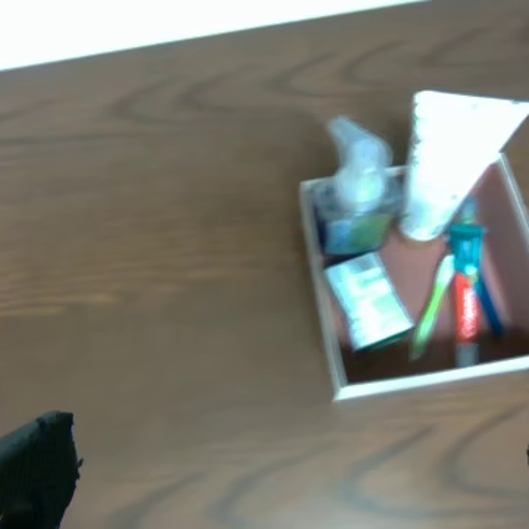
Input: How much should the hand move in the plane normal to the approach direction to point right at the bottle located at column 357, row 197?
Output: It's 5.2 centimetres to the right and 5.2 centimetres down in the gripper's frame.
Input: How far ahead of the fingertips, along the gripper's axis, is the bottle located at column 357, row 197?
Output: 31.3 centimetres or so.
